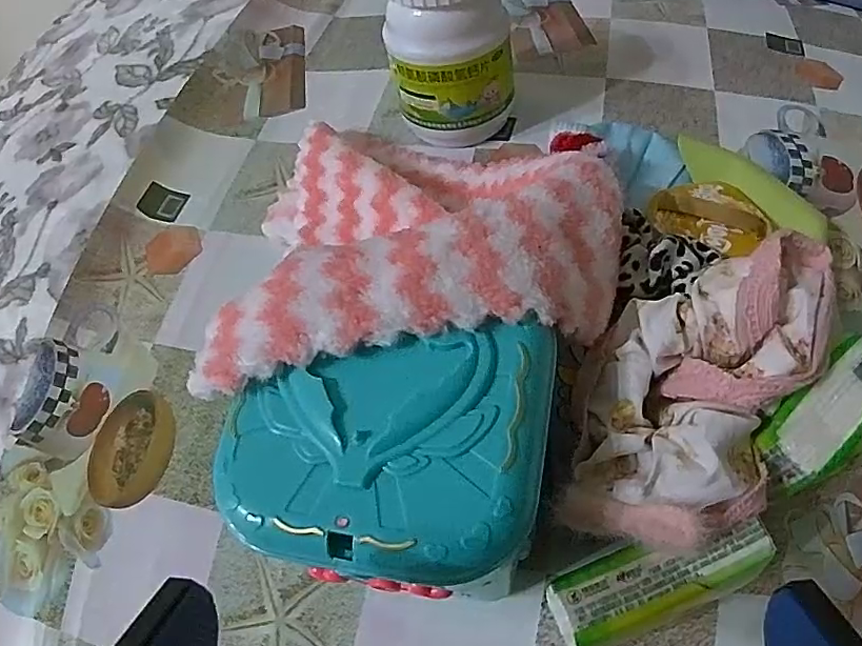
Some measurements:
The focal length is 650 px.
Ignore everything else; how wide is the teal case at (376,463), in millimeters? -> 57 millimeters
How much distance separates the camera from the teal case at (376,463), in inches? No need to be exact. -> 6 inches
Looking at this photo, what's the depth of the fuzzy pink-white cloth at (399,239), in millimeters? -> 173 millimeters
